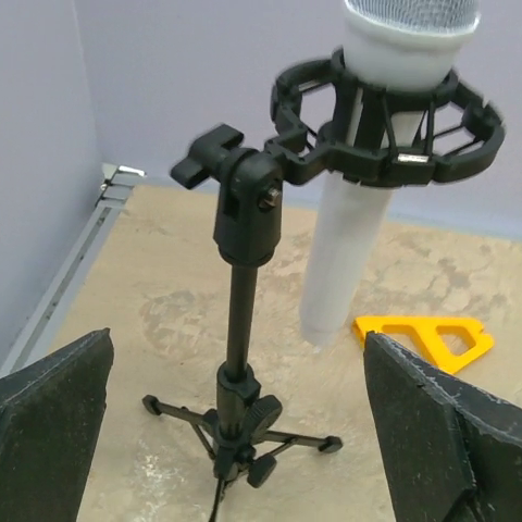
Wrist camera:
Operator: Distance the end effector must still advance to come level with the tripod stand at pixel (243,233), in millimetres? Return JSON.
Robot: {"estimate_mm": 30}
